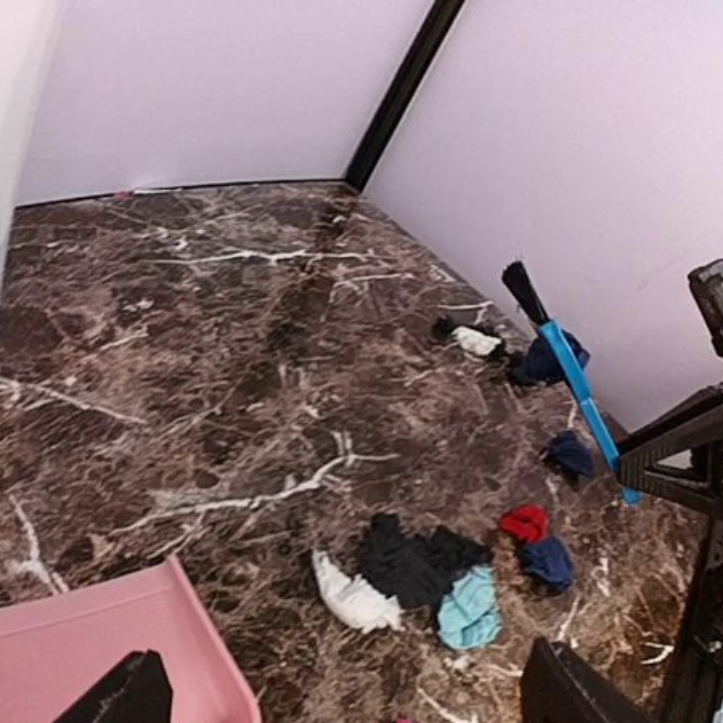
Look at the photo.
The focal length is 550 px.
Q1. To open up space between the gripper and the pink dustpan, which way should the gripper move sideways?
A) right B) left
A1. A

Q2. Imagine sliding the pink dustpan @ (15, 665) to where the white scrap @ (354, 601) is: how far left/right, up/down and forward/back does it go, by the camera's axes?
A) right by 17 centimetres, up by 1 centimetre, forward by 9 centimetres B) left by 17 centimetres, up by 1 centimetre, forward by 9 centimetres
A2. A

